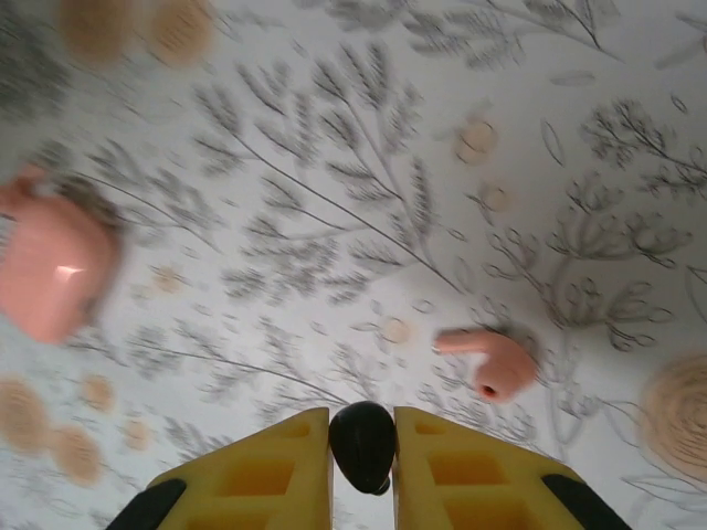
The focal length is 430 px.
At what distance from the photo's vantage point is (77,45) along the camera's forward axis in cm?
17.8

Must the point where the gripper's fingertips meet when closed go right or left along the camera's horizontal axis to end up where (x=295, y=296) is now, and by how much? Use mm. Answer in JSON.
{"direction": "left", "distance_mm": 24}

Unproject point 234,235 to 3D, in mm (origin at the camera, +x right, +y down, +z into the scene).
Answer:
(-47, -11, 165)

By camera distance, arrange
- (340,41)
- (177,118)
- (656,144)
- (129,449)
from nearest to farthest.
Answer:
(656,144)
(340,41)
(177,118)
(129,449)

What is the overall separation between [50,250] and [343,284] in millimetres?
118

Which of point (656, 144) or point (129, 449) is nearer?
point (656, 144)

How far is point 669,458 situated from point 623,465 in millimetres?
13

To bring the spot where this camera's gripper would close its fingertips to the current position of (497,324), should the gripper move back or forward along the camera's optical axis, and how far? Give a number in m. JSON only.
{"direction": "forward", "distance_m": 0.045}

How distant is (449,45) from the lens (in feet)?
0.438

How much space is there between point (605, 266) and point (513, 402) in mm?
52

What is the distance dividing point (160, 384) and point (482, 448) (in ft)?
0.512

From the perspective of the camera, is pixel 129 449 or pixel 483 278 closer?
pixel 483 278

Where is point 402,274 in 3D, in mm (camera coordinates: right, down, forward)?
(16, 3, 146)

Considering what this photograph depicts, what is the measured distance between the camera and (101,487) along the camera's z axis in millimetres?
203

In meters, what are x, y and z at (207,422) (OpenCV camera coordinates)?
(-0.063, 0.066, 0.179)

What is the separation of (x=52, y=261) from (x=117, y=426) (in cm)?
8.1

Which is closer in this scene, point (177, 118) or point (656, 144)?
point (656, 144)

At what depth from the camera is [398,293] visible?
0.148 metres

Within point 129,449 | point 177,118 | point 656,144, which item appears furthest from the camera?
point 129,449

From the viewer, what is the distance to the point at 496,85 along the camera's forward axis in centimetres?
13.1

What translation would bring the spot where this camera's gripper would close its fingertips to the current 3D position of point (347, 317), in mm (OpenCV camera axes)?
(-5, -17, 61)

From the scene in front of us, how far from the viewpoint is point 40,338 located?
17.9 cm

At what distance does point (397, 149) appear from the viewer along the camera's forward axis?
142 mm

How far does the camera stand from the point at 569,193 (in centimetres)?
12.8

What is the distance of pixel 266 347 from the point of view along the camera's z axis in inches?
6.54

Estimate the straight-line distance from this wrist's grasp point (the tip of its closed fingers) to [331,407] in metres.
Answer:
0.070

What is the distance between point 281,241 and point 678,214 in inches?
4.91
